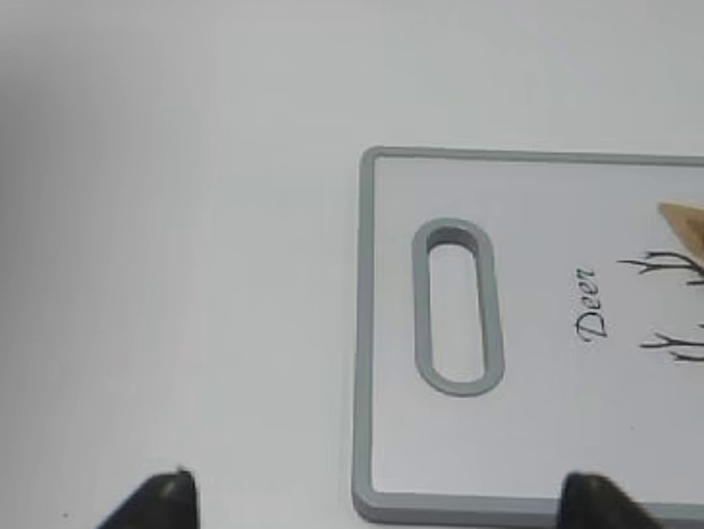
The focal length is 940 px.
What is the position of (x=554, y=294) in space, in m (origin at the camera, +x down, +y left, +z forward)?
(0.015, -0.099, 0.462)

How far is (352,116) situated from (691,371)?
0.245 metres

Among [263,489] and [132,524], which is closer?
[132,524]

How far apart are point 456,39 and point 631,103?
0.121 m

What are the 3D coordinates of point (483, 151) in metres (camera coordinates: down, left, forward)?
(-0.064, -0.074, 0.535)

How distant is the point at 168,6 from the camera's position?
0.644 metres

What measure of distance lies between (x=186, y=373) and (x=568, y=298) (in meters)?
0.186

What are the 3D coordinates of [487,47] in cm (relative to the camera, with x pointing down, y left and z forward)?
(-13.9, -8.7, 61.3)

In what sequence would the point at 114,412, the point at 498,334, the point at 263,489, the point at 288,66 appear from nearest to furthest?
1. the point at 263,489
2. the point at 114,412
3. the point at 498,334
4. the point at 288,66

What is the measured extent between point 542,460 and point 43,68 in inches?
15.45

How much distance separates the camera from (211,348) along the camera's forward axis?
44.2 cm

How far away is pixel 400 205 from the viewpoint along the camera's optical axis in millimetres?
504

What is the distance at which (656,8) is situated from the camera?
0.643 meters

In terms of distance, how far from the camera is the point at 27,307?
0.458 m

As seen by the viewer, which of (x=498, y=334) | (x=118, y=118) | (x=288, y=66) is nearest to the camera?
(x=498, y=334)

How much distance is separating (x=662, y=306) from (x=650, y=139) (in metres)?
0.132

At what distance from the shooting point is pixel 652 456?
399mm

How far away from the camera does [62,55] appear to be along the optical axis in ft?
1.982

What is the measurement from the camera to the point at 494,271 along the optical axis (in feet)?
1.549

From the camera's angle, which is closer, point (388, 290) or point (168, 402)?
point (168, 402)

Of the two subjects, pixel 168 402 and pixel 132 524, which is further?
pixel 168 402

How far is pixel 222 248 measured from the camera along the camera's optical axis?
1.600 ft
